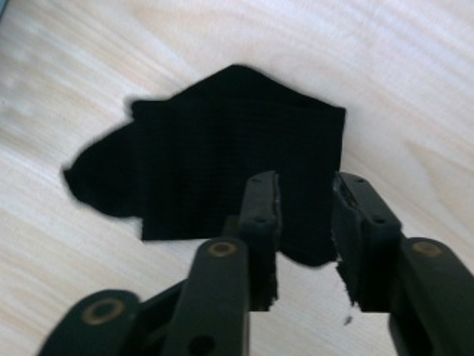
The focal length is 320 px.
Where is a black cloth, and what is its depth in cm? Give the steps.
Position in the image: (165, 172)
Edges: (196, 238), (222, 70)
Size in pixels = √((222 − 196)² + (238 − 70)²) = 170 px
Physical size ≈ 9.3 cm
Distance from the camera = focal length × physical size ÷ size in pixels = 320 × 9.3 ÷ 170 = 17.5 cm
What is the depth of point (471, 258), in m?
0.179
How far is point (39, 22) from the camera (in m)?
0.165
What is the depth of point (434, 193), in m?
0.174
